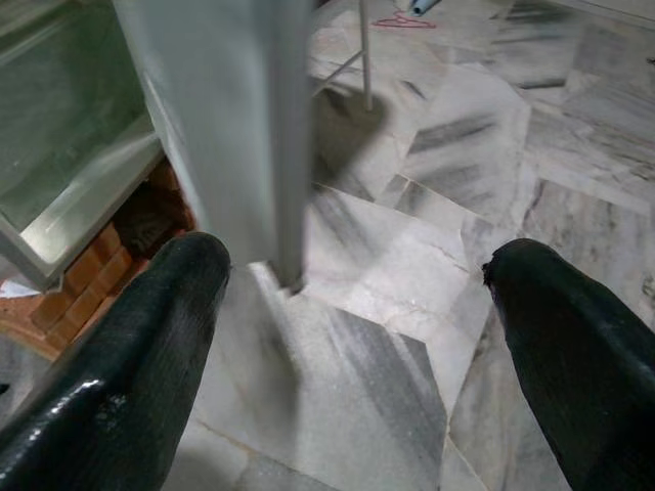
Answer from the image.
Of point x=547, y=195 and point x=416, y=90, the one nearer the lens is point x=547, y=195.
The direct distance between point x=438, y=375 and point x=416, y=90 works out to 90.1 cm.
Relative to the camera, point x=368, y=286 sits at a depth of 90.7 cm.
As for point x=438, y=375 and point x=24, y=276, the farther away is point x=438, y=375.
